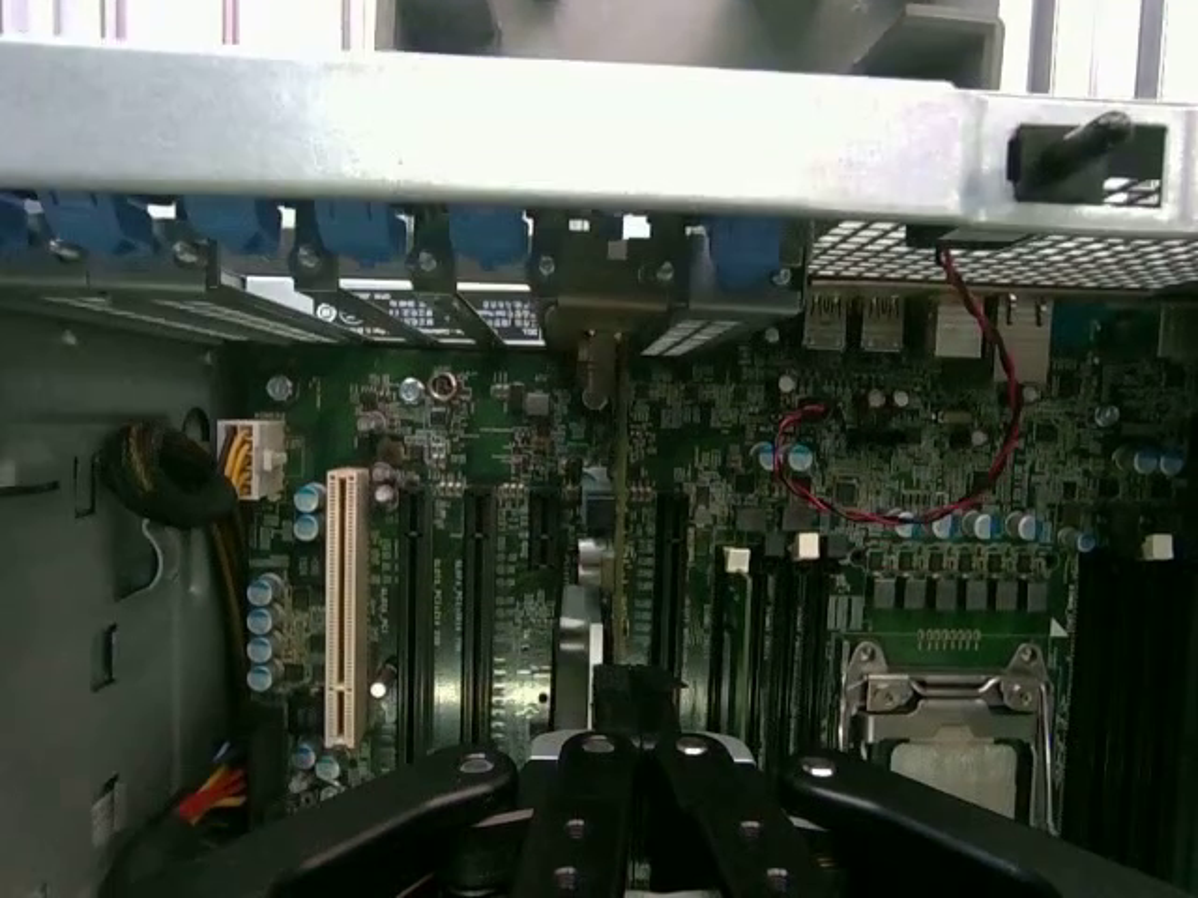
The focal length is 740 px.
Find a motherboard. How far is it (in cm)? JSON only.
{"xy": [905, 644], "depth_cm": 24.4}
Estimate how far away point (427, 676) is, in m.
0.238
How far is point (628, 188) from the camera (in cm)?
8.6
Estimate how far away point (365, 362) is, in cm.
23.4
